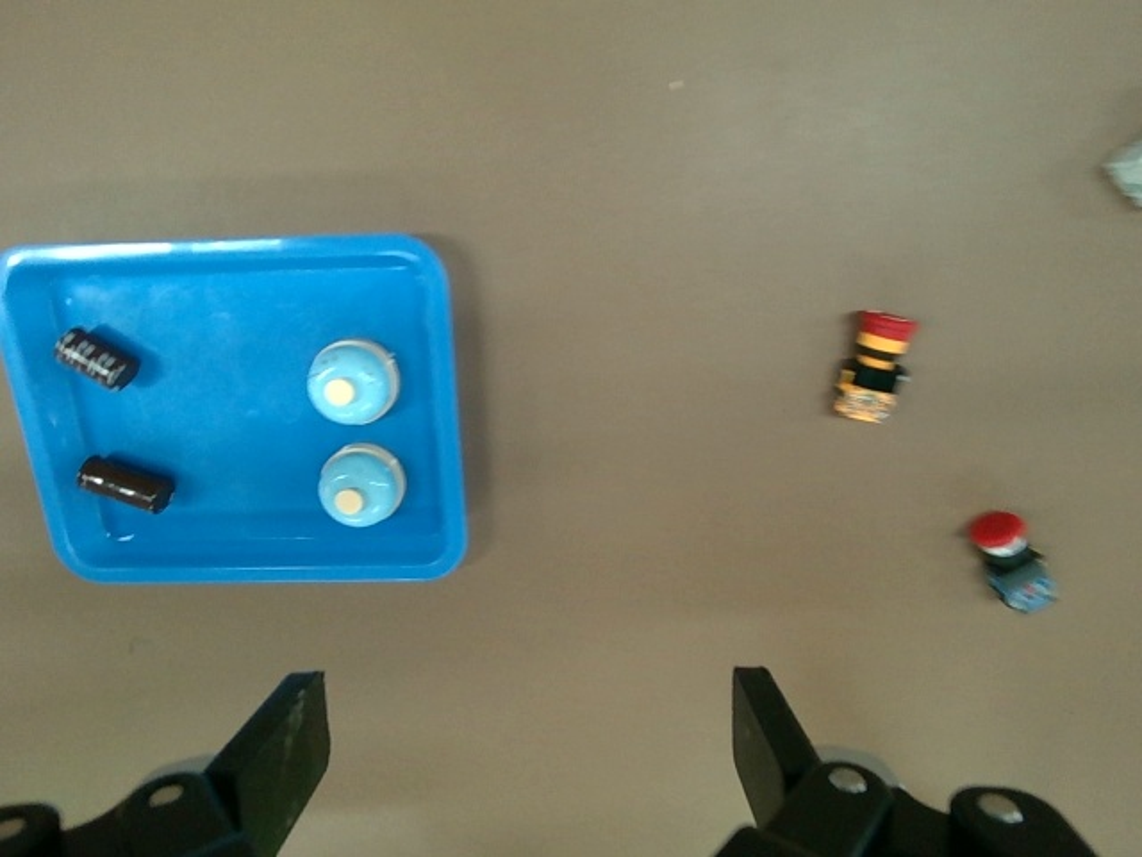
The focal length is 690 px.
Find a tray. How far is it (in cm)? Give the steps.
Pixel: (232, 340)
Edge pixels: (20, 419), (457, 405)
Span in pixels = √((457 − 20)² + (419 − 405)²) = 437 px
True span ≈ 32.8 cm
Distance = focal length × true span / span in pixels = 690 × 32.8 / 437 = 51.8 cm
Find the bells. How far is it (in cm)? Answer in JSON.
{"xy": [352, 379], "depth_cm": 48.7}
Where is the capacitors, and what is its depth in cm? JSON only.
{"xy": [95, 356], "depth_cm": 50.5}
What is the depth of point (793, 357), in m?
0.52
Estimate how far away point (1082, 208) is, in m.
0.48
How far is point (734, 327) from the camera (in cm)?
51.2
